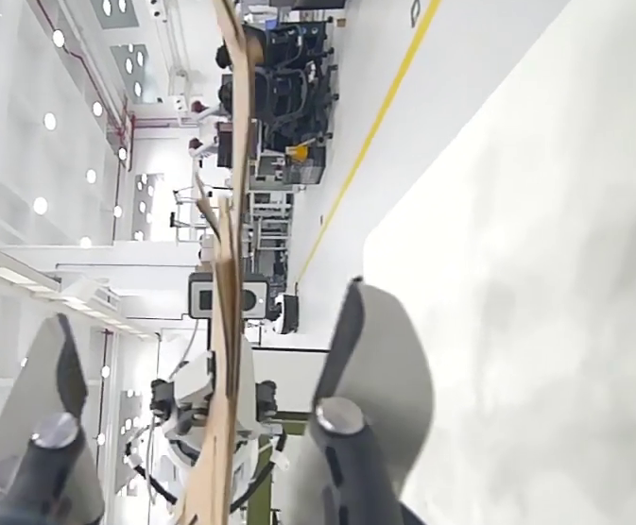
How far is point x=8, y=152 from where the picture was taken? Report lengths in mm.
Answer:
About 4989mm
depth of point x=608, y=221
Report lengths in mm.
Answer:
About 269mm
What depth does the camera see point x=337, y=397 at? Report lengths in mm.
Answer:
About 92mm
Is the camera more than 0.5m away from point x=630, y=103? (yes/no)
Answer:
No
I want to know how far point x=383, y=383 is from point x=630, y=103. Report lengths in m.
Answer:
About 0.237m
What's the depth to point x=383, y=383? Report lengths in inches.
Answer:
About 3.7in
